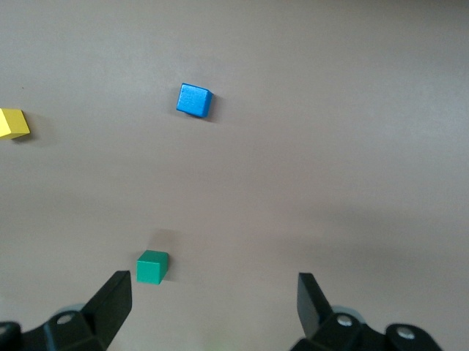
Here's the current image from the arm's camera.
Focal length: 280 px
Query: Depth to the blue block, please. (Unit: metres)
Result: ~0.504 metres
Query: What's the depth of the yellow cube at (15,123) in this frame, in metres?
Result: ~0.557 metres
Query: In the actual world, the blue block at (194,99) is how far from the green cube at (152,267), in metres?
Result: ~0.340 metres
